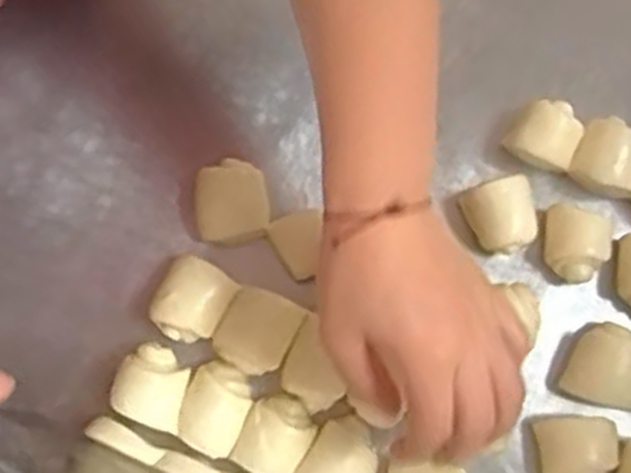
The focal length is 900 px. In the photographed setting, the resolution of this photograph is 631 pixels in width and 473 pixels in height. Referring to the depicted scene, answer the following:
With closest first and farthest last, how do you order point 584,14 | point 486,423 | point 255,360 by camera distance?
point 486,423, point 255,360, point 584,14

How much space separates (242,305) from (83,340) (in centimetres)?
9.3

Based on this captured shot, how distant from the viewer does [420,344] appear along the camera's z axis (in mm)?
384

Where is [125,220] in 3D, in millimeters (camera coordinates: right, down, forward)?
(-104, -10, 512)

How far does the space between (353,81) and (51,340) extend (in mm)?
245

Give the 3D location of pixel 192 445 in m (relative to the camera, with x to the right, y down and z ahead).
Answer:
(-0.061, 0.105, 0.475)

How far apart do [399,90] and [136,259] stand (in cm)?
21.1

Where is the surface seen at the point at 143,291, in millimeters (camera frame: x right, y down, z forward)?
(-92, 29, 507)

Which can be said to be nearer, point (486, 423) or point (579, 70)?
point (486, 423)

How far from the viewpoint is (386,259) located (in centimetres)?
39.0

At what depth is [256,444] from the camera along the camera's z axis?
0.47m

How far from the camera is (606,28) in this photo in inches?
20.48

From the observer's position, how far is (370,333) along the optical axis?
39.3 cm

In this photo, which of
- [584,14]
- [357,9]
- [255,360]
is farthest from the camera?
[584,14]

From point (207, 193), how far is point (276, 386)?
0.363 ft

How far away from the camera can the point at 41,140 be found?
20.55 inches

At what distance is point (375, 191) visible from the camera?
0.38m

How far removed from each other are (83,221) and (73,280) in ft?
0.11

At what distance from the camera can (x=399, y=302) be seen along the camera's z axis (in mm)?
388

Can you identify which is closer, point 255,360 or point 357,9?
point 357,9

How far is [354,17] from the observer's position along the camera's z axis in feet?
1.14

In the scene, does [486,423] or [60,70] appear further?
[60,70]

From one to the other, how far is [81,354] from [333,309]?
0.17 m
